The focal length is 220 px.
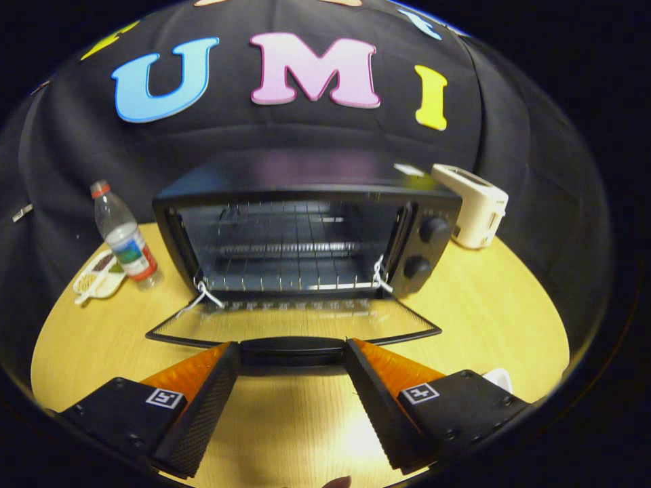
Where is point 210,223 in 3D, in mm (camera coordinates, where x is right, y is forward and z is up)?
(-165, 290, 36)

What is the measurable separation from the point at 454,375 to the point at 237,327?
27.2cm

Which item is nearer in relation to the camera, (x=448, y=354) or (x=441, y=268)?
(x=448, y=354)

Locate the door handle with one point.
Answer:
(292, 351)

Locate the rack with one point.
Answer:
[287,261]

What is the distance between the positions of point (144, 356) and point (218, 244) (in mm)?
236

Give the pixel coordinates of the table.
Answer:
(490,318)

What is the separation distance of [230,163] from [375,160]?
210 mm

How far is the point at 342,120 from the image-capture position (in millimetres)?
522

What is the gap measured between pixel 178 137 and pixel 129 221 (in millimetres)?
347

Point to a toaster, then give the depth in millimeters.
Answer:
(473,203), 402 millimeters

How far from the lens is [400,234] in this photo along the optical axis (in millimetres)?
248

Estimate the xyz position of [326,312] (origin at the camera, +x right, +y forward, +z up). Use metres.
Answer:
(0.004, 0.303, -0.112)

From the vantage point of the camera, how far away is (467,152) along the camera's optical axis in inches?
27.62

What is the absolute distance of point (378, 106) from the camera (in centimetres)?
51.6

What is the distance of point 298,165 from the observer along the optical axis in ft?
0.840

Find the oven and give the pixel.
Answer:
[300,230]

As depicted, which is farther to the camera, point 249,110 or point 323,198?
point 249,110

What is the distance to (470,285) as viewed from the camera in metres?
0.356

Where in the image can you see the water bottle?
(125, 234)

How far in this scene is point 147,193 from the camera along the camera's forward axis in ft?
1.529

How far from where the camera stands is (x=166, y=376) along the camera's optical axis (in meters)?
0.070

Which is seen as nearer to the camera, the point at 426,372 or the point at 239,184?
the point at 426,372
